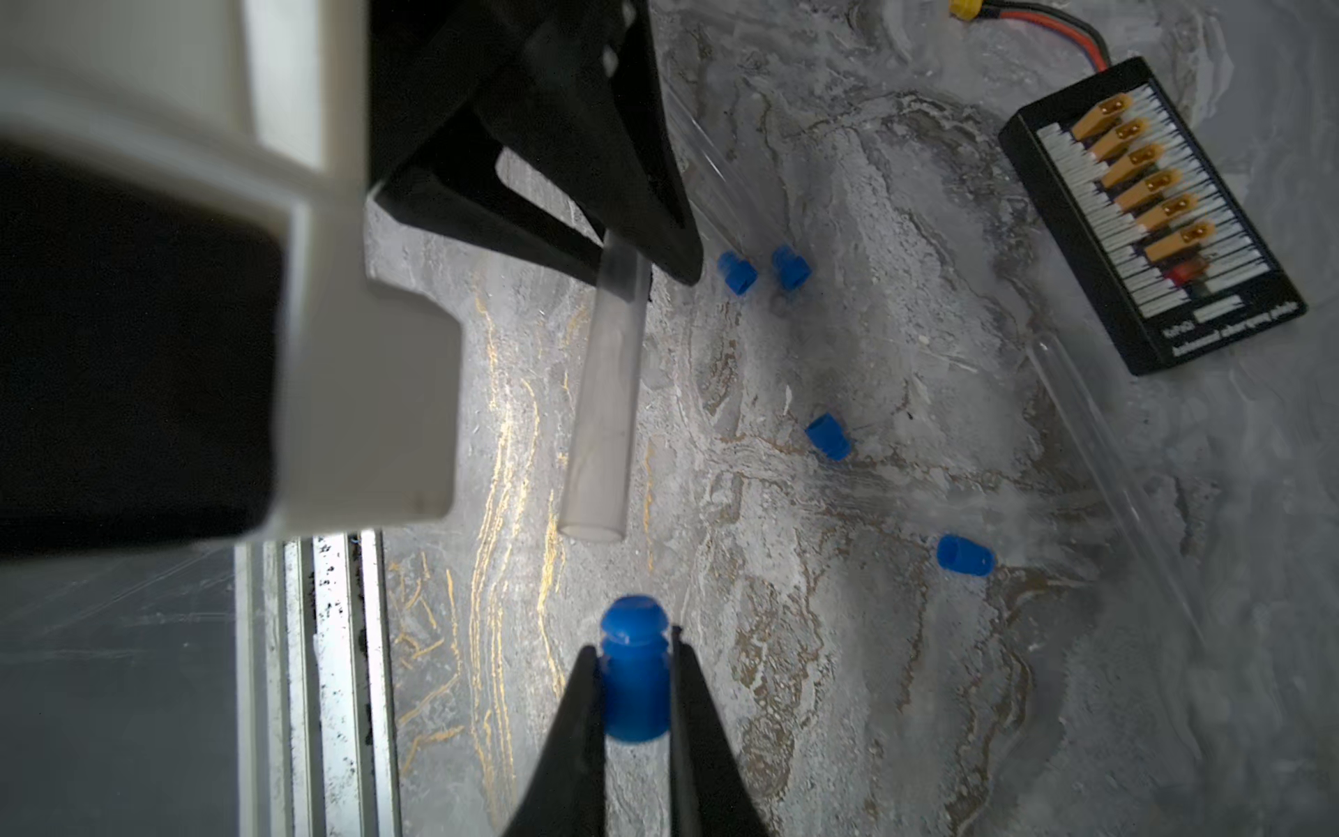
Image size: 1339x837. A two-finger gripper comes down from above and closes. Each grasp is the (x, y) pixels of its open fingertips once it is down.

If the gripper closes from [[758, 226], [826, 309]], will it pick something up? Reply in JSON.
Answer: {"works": true}

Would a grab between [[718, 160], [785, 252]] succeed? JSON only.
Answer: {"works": false, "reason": "finger_hits_object"}

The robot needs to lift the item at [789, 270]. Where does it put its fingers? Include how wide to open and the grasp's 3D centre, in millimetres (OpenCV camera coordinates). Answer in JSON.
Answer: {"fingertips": [[740, 241], [838, 299]], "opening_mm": 63, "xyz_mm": [79, -74, 265]}

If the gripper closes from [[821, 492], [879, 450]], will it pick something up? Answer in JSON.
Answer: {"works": false, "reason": "slips"}

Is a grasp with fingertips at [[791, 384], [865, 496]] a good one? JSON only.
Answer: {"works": true}

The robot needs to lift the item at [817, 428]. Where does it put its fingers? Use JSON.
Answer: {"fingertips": [[797, 461], [854, 419]]}

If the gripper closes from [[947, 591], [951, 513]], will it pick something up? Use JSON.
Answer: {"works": true}

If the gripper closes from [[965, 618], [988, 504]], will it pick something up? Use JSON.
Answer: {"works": true}

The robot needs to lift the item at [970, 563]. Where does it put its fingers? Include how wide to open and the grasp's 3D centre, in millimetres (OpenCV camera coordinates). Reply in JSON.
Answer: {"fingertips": [[955, 594], [973, 520]], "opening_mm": 35, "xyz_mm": [158, 68, 234]}

